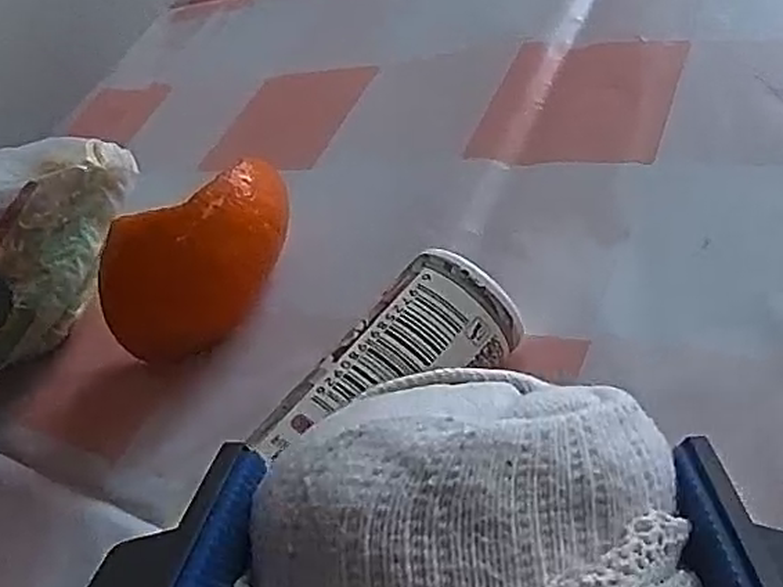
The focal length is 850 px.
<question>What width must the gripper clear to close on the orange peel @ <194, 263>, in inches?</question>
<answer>roughly 1.5 inches</answer>
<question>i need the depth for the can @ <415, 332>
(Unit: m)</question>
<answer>I'd estimate 0.166 metres.</answer>
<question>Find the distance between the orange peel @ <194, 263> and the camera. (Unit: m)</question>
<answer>0.215 metres, roughly.</answer>
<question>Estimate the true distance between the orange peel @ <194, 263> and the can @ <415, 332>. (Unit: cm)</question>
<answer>My estimate is 7.9 centimetres.</answer>
